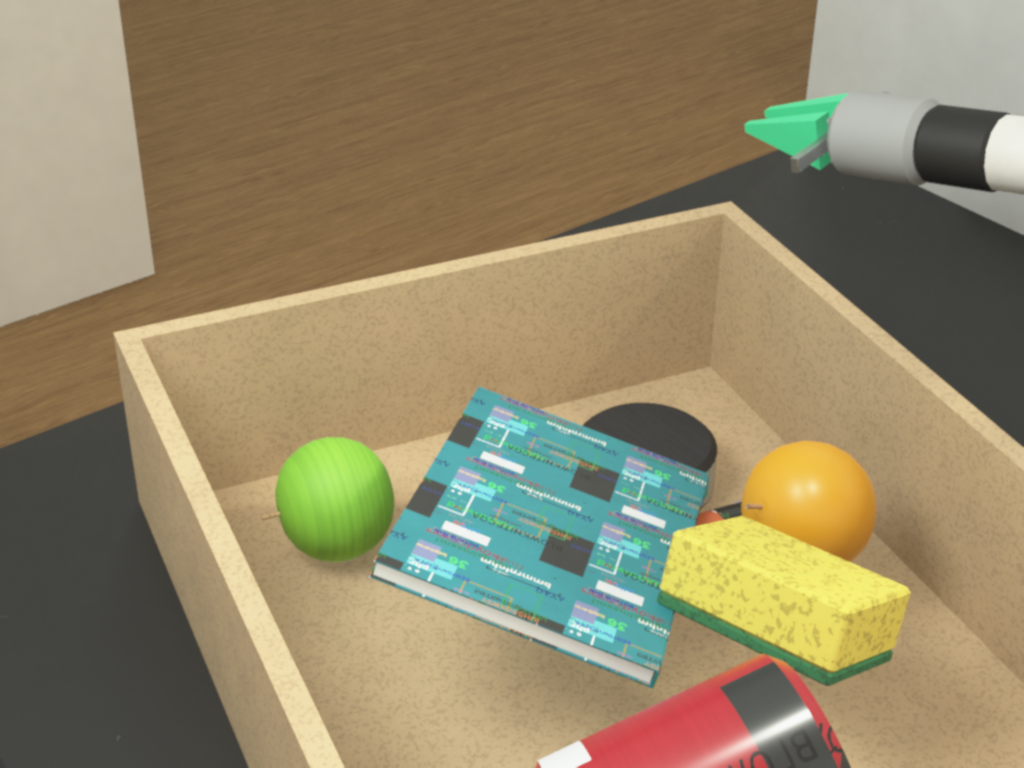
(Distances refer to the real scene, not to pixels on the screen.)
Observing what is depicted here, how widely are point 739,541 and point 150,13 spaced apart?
2823 millimetres

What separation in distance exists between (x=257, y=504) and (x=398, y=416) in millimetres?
104

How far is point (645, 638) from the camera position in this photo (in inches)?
29.62

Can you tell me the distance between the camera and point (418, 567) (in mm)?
748

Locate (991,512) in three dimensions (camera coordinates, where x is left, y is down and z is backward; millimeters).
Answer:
(-249, 67, -840)

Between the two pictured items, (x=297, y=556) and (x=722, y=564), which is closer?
(x=722, y=564)

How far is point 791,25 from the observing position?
10.856 feet

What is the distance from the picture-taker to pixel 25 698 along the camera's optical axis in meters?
0.837

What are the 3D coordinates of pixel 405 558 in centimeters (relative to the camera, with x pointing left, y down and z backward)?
(5.0, 8.1, -75.1)

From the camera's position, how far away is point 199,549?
30.99 inches

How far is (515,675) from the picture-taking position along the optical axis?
85.0 cm

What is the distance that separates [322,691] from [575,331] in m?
0.305

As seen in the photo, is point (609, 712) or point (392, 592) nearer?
point (609, 712)

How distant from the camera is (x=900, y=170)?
3.385 ft

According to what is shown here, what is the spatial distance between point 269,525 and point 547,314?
21.7 centimetres

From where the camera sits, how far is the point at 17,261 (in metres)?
2.289

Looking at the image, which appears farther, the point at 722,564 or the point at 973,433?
the point at 973,433
